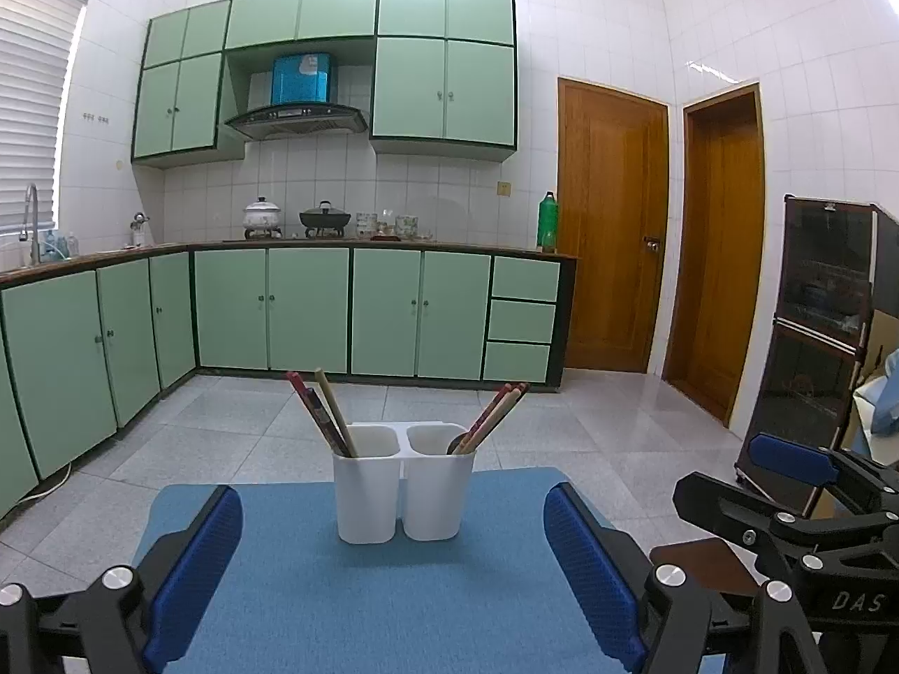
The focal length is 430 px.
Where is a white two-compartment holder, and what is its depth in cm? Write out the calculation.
Location: (375, 508)
Endpoints: (335, 484), (469, 479)
Size in the image = √((469 - 335)² + (484 - 479)²) = 134 px
True size ≈ 14.1 cm
Depth = focal length × true size / size in the image = 430 × 14.1 / 134 = 45.2 cm
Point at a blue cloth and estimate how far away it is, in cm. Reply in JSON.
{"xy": [421, 672], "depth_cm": 29.6}
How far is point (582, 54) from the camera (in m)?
2.105
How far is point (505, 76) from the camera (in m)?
1.876
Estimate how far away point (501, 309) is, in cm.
220.6
